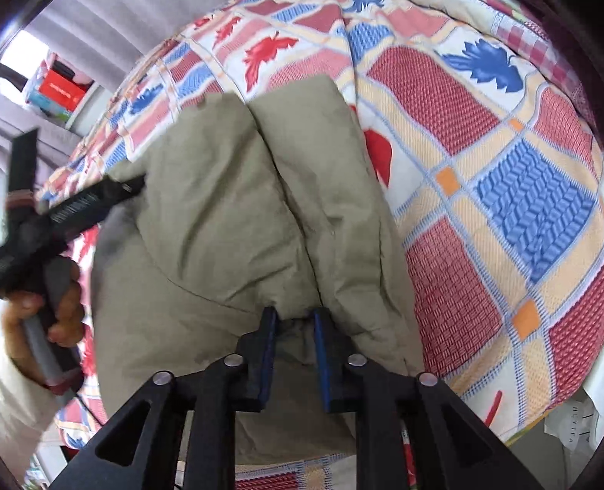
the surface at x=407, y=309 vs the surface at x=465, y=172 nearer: the surface at x=407, y=309
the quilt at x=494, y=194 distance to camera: 130 millimeters
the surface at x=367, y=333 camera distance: 103 millimeters
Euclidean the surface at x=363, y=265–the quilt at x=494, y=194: 126 millimeters
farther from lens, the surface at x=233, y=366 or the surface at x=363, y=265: the surface at x=363, y=265
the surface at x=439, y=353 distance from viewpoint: 120 millimeters
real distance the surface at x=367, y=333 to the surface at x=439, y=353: 64 millimeters
